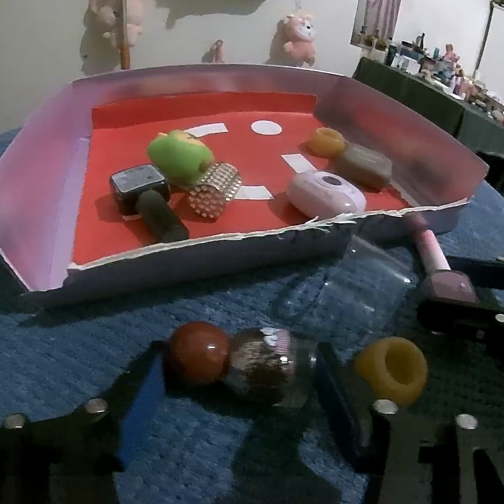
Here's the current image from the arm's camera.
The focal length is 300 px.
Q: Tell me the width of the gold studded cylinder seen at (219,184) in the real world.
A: approx. 2.2 centimeters
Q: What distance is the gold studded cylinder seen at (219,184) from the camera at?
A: approx. 16.6 centimeters
